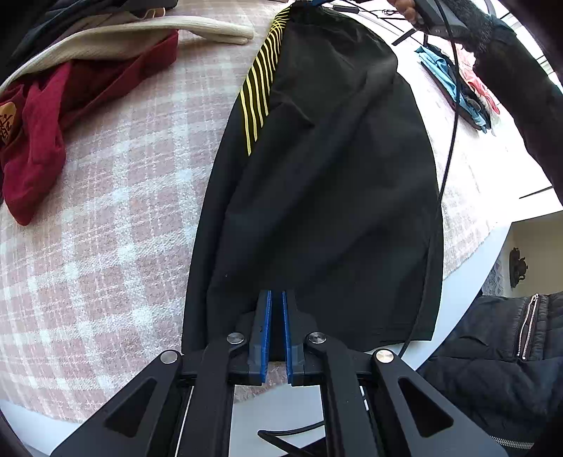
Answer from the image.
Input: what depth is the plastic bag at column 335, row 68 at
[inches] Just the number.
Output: plastic bag not visible
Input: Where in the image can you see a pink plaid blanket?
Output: column 106, row 228
